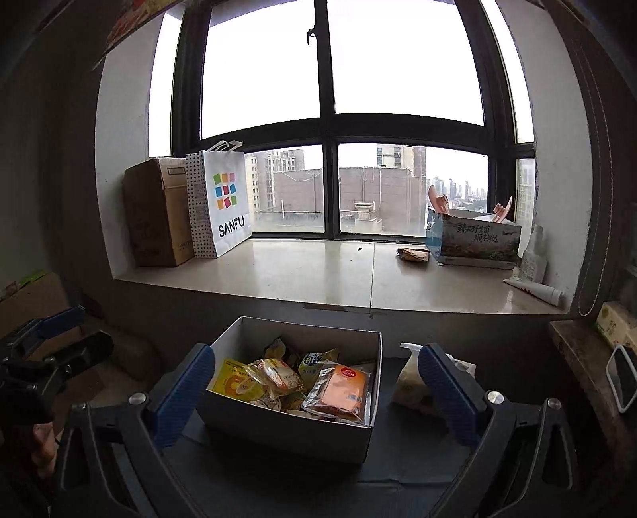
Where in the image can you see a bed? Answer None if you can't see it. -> None
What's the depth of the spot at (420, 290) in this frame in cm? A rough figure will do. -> 55 centimeters
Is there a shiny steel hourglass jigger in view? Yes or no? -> No
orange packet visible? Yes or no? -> Yes
